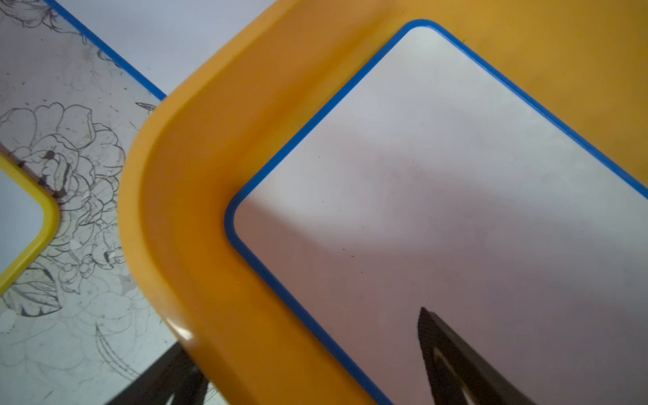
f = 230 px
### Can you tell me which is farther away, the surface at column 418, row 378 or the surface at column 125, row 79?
The surface at column 125, row 79 lies farther out.

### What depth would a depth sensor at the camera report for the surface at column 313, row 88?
The camera is 0.156 metres from the surface at column 313, row 88.

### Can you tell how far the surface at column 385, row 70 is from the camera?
It's roughly 0.180 metres from the lens.

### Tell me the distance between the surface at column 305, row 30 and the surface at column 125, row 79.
Around 0.152 metres, point to point.

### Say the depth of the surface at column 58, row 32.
I'd estimate 0.181 metres.

